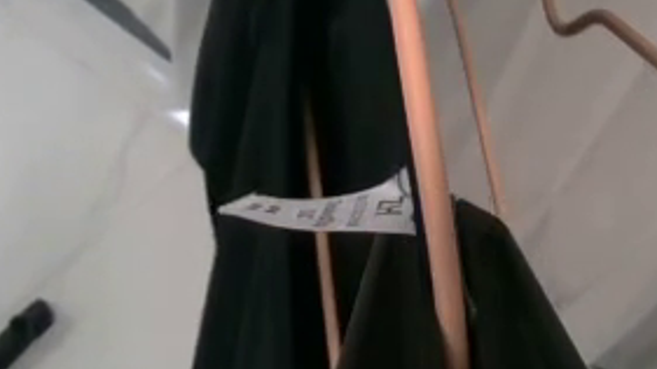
### Camera distance of the spot at (19,152)?
Close to 51.2 inches.

### Camera distance of the spot at (29,363)?
Close to 43.4 inches.

### Camera distance of the spot at (595,152)?
Close to 39.7 inches.

### Camera distance of the spot at (529,127)?
Close to 41.7 inches.

